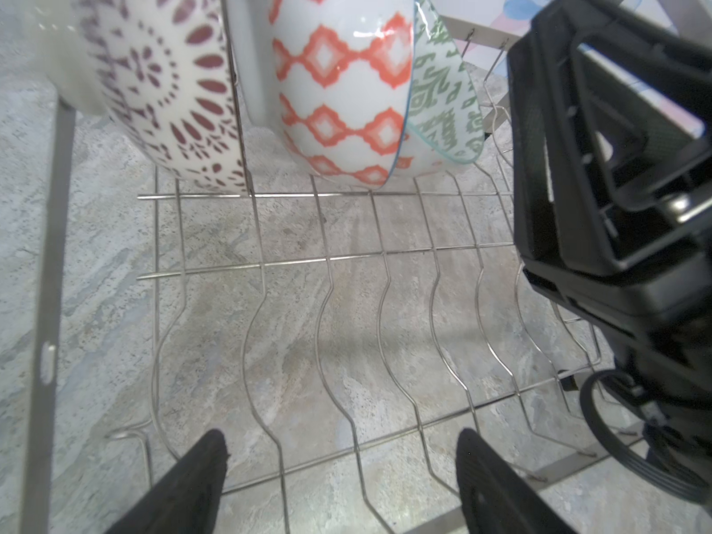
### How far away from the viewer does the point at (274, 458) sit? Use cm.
16.2 centimeters.

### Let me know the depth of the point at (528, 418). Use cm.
23.0 centimeters.

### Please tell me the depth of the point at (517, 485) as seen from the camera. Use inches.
2.8 inches.

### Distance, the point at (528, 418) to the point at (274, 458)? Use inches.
7.4 inches.

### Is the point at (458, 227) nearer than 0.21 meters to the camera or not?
No.

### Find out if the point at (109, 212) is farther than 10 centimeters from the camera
Yes.

